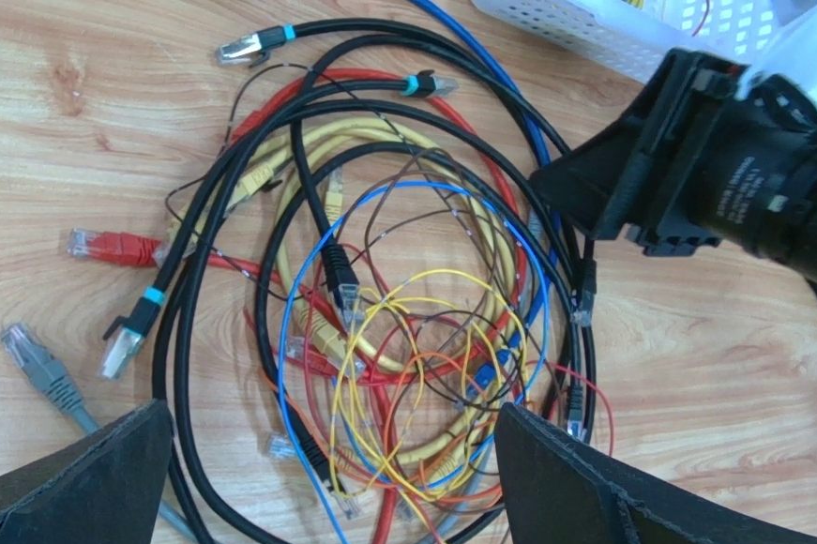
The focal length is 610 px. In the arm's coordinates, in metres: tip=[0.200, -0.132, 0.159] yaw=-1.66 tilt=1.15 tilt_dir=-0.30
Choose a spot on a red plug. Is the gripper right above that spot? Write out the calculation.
Red plug: at (125, 249)
Spot straight below the gripper: (192, 449)
Error right in the image ≈ -0.040 m
Error up in the image ≈ 0.085 m
Image right, in the arm's axes = (cos(yaw), sin(yaw)) = (cos(-1.66), sin(-1.66)) = (-0.089, -0.996)
Image up, in the arm's axes = (-sin(yaw), cos(yaw)) = (0.996, -0.089)
Move = error right * image right + error up * image up = -0.040 * (-0.089, -0.996) + 0.085 * (0.996, -0.089) = (0.088, 0.032) m
New position = tip + move = (0.200, -0.132) + (0.088, 0.032) = (0.288, -0.100) m
Distance to move = sqrt(0.088^2 + 0.032^2) = 0.094 m
Lined up (within 0.02 m)? 0.094 >= 0.02, so no
